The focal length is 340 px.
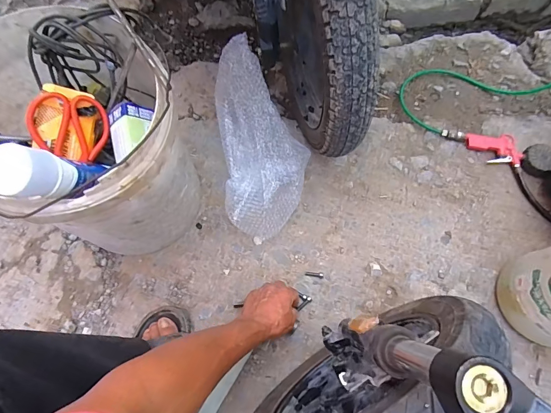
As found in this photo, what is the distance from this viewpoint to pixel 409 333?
31.1 cm

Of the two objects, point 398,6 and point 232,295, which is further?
point 398,6

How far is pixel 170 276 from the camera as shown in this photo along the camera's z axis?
0.726m

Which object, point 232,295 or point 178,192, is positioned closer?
point 178,192

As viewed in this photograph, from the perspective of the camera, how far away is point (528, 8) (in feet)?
3.675

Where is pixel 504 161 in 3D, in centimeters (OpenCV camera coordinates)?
(53.9, -10.7, 80.7)

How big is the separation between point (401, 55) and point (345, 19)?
23.35 inches

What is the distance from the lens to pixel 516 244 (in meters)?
0.742

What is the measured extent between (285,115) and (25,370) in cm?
71.8

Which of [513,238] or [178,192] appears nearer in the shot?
[178,192]

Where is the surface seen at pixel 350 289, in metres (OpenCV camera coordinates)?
(0.156, 0.172, 0.716)

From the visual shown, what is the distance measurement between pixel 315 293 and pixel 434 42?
79.6 centimetres

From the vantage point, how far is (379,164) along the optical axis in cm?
82.3

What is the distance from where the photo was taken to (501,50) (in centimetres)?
95.8

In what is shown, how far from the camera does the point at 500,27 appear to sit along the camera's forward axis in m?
1.165

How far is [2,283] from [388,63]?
1073mm

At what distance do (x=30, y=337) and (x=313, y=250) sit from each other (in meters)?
0.519

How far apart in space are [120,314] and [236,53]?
58.0 centimetres

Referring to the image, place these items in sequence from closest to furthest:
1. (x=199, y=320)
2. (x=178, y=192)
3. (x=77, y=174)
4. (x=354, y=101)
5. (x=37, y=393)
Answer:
(x=37, y=393) → (x=77, y=174) → (x=354, y=101) → (x=178, y=192) → (x=199, y=320)

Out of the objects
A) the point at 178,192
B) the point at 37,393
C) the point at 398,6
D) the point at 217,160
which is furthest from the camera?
the point at 398,6

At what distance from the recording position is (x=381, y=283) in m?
0.722

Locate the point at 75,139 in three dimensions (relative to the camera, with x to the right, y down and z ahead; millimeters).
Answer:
(-307, -103, 527)

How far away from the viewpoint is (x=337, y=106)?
532 millimetres
